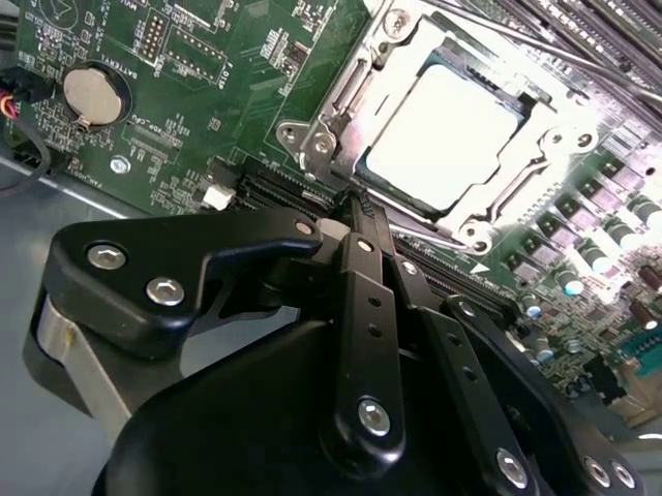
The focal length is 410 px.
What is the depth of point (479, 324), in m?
0.12
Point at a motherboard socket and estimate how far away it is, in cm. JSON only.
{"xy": [311, 140], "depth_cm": 15.0}
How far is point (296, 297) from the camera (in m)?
0.11
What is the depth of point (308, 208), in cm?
16.9
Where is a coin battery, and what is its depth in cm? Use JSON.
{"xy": [96, 92], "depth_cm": 14.3}
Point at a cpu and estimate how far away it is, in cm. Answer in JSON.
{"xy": [440, 140], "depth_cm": 14.5}
